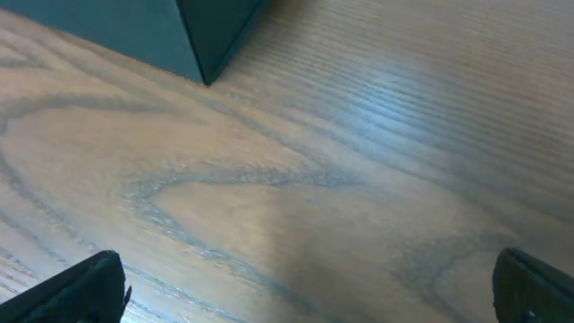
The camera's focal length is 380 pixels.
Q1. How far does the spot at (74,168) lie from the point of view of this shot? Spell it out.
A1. Twenty centimetres

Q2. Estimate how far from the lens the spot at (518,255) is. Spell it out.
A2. Nine centimetres

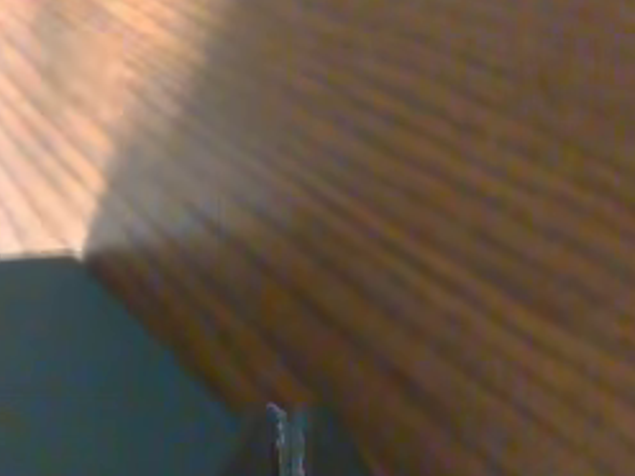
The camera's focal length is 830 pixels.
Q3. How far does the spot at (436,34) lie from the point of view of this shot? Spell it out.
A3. Eighteen centimetres

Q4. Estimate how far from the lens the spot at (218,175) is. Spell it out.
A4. Twenty-three centimetres

